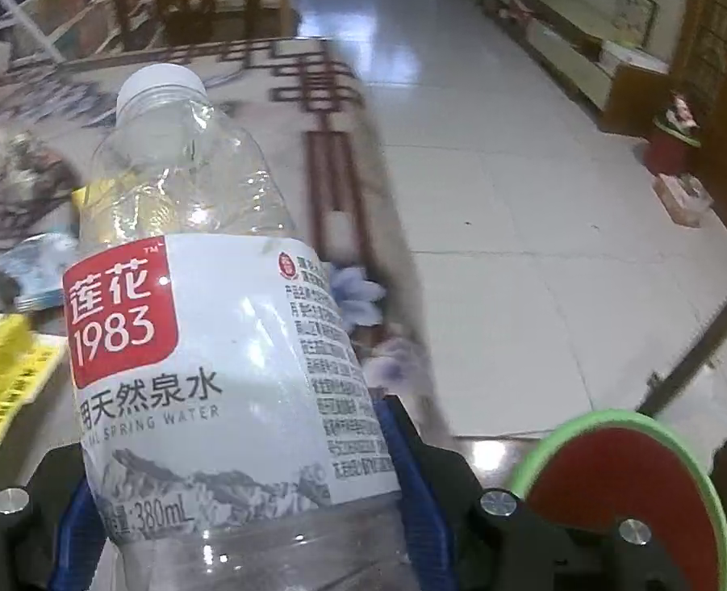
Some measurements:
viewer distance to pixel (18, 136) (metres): 0.3
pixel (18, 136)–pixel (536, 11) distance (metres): 3.1
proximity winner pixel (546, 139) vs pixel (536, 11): pixel (546, 139)
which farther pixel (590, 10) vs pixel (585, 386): pixel (590, 10)
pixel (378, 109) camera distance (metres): 2.1
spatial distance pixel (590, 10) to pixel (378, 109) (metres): 1.7
